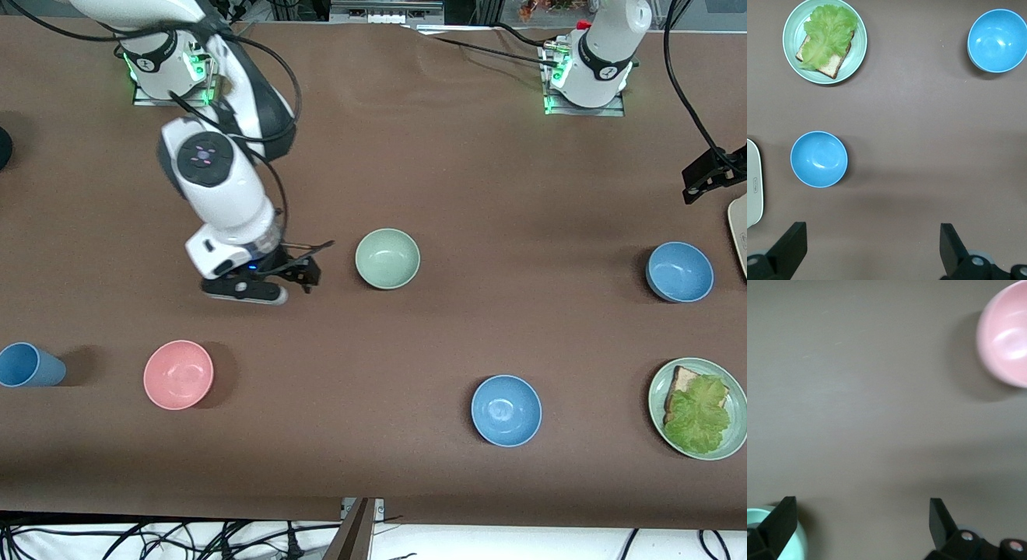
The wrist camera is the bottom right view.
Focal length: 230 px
**Question:** Depth reading at the pink bowl at pixel (x=1024, y=335)?
(A) 124.9 centimeters (B) 16.0 centimeters (C) 63.0 centimeters (D) 31.8 centimeters
**Answer:** (D)

**Question:** what in-plane offset gets the end effector aligned with the pink bowl at pixel (x=1024, y=335) in the wrist cam view
(A) left by 21.7 centimeters, then up by 16.2 centimeters (B) right by 21.7 centimeters, then down by 16.2 centimeters (C) right by 21.7 centimeters, then up by 16.2 centimeters (D) left by 21.7 centimeters, then down by 16.2 centimeters
**Answer:** (C)

